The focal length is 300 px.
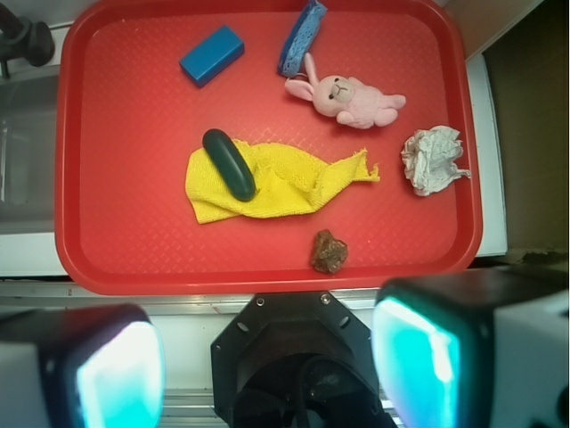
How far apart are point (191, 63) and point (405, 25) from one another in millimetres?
249

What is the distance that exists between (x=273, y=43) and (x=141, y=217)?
0.786ft

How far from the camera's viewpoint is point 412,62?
1.049ft

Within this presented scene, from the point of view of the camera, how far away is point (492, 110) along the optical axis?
0.313m

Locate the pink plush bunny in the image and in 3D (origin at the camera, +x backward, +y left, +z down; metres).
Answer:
(349,99), at (-0.290, -0.079, -0.119)

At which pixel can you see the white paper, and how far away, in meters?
(434, 160), 0.291 meters

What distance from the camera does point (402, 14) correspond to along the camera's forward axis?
1.060 feet

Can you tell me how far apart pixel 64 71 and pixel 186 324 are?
30.8 centimetres

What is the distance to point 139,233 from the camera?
30.7cm

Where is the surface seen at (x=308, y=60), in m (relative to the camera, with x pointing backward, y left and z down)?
(-0.302, -0.040, -0.165)

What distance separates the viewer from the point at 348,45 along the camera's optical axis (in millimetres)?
321

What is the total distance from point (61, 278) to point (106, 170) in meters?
0.132

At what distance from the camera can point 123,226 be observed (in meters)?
0.307

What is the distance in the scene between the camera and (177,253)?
1.003 feet

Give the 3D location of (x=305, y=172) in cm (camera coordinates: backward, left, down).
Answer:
(-30.4, -3.6, -4.7)

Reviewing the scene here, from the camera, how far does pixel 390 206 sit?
0.310 meters
